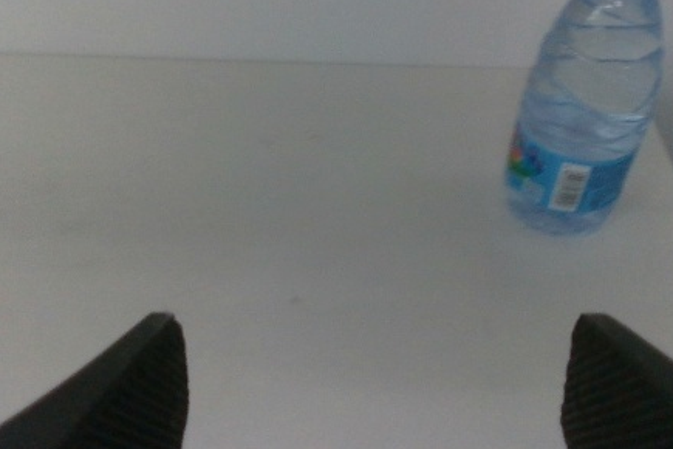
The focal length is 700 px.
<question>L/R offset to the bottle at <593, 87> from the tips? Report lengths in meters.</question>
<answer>0.113 m right</answer>
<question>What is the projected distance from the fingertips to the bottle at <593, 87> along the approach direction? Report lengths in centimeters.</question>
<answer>23.2 cm</answer>
